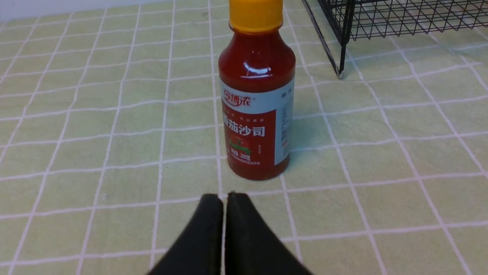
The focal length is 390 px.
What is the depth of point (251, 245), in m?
0.084
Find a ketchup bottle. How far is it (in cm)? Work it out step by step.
Position in the image: (257, 61)
Endpoints: (219, 73), (294, 73)
Size in the image = 294 - 219 = 75 px
Real size ≈ 4.7 cm
Depth = focal length × real size / size in the image = 390 × 4.7 / 75 = 24.4 cm
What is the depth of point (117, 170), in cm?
31.7
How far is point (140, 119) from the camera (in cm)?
36.1
